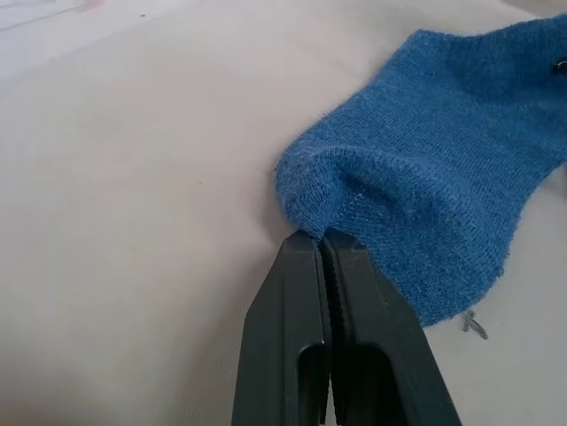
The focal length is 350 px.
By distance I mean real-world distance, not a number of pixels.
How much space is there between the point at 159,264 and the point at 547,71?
17.1cm

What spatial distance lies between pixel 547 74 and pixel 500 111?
0.88 inches

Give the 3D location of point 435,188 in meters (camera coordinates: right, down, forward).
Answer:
(0.043, -0.007, 0.098)

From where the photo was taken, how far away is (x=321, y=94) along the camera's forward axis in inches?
6.01

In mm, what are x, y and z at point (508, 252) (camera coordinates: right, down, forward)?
(73, 12, 110)

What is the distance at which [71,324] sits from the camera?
3.31 inches

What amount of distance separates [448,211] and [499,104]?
9.0 cm

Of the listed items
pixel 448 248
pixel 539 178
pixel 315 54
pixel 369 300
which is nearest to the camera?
pixel 369 300

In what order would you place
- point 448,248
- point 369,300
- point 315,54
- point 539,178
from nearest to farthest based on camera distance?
point 369,300, point 448,248, point 539,178, point 315,54

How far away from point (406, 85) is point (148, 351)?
0.483 feet

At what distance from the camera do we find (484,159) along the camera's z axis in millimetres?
131

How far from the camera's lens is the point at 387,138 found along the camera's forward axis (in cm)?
13.1

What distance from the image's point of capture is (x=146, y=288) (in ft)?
0.30

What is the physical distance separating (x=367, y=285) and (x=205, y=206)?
6.0 cm

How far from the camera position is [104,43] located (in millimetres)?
164

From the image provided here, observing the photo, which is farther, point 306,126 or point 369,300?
point 306,126

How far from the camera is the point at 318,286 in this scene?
7.1cm

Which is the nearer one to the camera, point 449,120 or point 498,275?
point 498,275

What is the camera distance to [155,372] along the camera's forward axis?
0.08 m

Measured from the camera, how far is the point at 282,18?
19.8 cm

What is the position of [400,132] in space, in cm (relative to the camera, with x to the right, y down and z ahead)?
(4.6, -3.2, 13.5)

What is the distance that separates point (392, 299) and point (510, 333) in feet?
0.18
